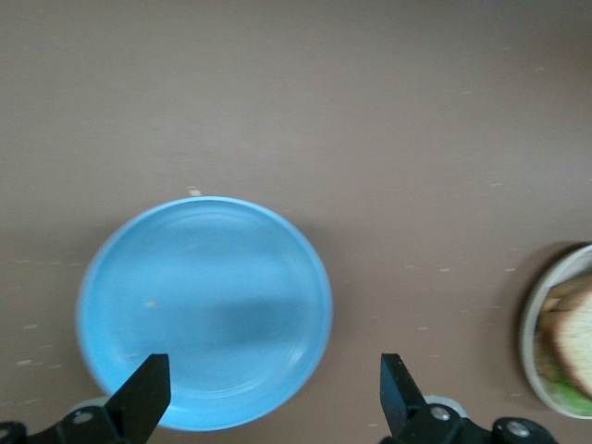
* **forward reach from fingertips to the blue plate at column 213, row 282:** 5.7 inches
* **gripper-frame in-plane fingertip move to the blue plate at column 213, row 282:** left 2.5 inches; up 0.0 inches
